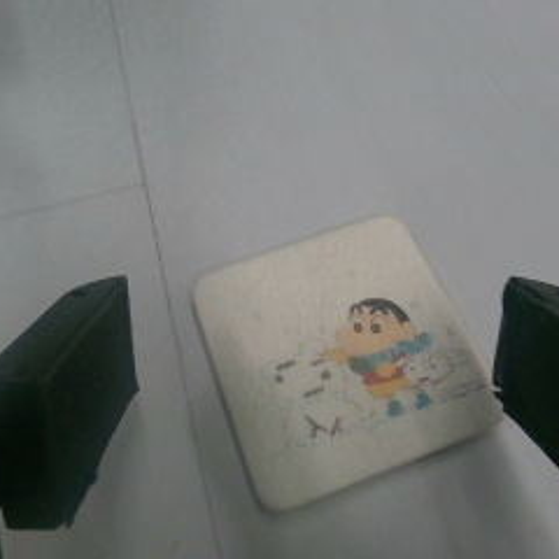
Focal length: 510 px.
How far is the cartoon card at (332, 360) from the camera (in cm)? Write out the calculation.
True size ≈ 5.7 cm
Opposite edges: (227, 400), (456, 314)
Apparent size = √((456 - 227)² + (400 - 314)²) = 245 px
Depth = focal length · true size / apparent size = 510 · 5.7 / 245 = 11.9 cm
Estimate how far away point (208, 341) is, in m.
0.119
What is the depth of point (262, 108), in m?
0.155
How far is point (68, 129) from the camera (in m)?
0.154
